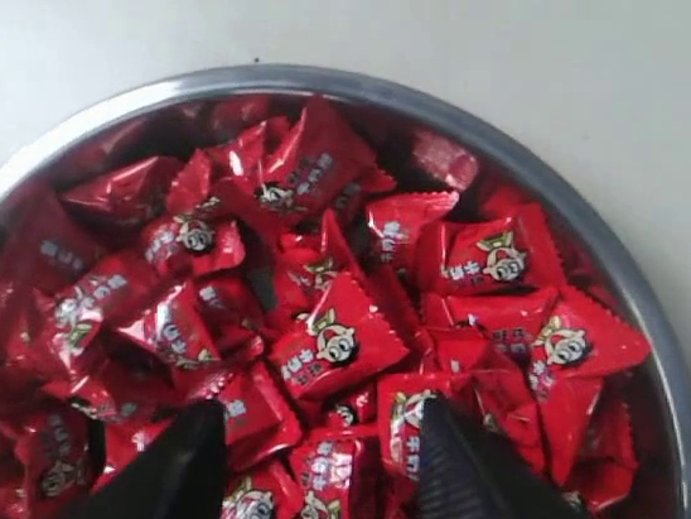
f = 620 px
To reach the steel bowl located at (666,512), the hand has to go right.
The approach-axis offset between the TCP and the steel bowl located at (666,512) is 1 inch.
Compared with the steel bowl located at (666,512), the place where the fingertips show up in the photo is higher.
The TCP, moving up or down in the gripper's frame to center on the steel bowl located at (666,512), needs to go 40 mm down.
